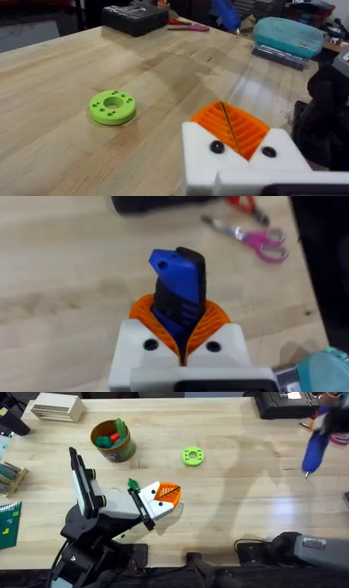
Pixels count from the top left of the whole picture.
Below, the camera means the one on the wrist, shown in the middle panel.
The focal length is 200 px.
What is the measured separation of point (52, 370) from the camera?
365mm

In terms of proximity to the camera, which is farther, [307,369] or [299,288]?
[299,288]

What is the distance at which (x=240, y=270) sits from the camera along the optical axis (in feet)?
1.434

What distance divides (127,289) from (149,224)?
0.457ft

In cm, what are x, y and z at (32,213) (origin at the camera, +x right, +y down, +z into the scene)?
(-26.3, -15.0, 37.6)

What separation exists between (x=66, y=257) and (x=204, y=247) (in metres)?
0.271

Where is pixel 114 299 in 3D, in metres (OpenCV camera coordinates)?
(-0.114, 0.011, 0.392)

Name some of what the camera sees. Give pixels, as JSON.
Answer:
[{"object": "screwdriver", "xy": [177, 277]}]

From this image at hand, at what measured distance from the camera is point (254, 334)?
43.0cm

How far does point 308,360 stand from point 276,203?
34.4 centimetres

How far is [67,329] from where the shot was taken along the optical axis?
14.76 inches

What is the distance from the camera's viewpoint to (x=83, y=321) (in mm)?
380

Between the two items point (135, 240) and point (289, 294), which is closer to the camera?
point (135, 240)

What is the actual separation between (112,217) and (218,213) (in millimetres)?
220

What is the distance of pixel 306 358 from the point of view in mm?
392

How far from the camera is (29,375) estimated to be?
0.359 meters

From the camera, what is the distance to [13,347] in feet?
1.178

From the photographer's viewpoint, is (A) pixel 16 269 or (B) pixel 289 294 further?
(B) pixel 289 294
